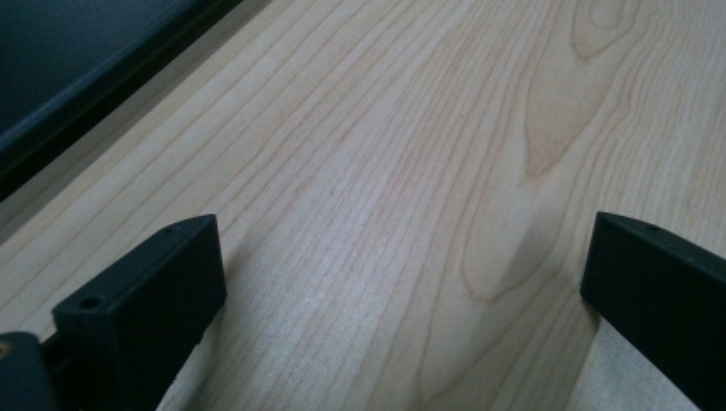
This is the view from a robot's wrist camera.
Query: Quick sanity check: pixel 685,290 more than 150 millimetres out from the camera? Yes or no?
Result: No
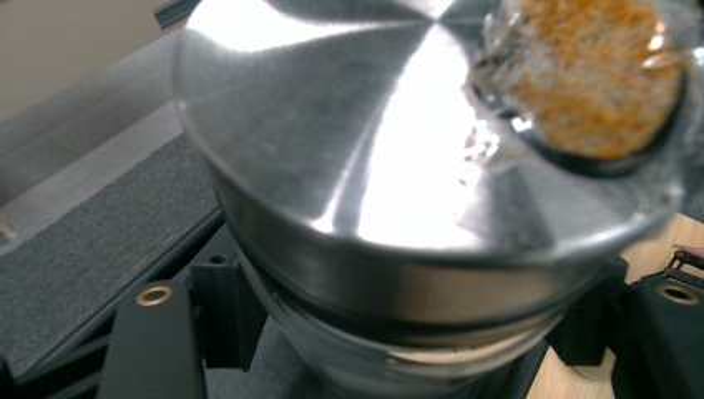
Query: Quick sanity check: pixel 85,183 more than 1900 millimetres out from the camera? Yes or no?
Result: No
